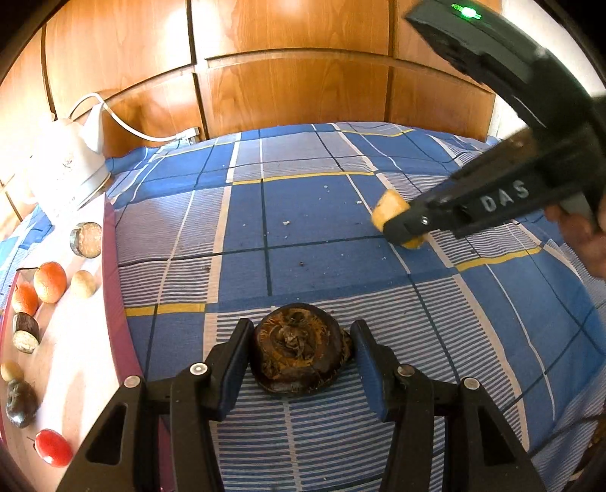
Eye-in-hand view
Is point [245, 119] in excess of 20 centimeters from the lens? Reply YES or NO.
YES.
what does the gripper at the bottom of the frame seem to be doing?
It seems to be picking up a dark brown, round, mushroom-like item from the cloth.
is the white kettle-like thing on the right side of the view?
No, it's on the left side.
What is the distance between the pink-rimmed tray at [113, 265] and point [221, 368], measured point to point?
14.3 centimeters.
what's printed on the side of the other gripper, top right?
It has the letters DAS printed on it in white.
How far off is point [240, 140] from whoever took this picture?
33.4 centimeters.
